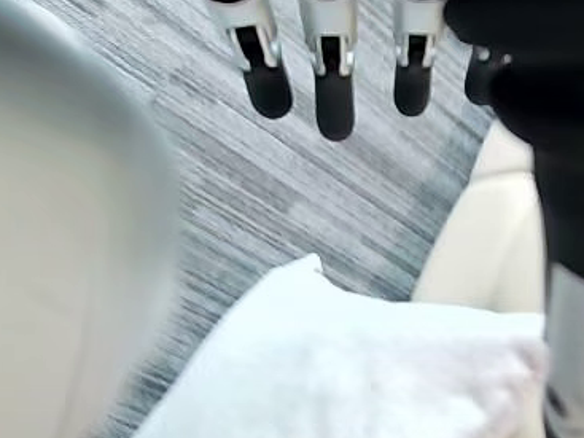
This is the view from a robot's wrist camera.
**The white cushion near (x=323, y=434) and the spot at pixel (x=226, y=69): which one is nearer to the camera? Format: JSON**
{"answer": "white cushion near (x=323, y=434)"}

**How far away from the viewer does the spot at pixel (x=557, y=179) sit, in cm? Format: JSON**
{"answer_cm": 5.8}

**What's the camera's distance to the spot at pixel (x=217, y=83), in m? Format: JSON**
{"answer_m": 0.598}

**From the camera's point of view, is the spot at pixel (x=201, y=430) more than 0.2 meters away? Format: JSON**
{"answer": true}

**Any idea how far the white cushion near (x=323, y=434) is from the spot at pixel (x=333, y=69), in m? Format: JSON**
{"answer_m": 0.239}

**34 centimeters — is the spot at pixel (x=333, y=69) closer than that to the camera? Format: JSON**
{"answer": true}

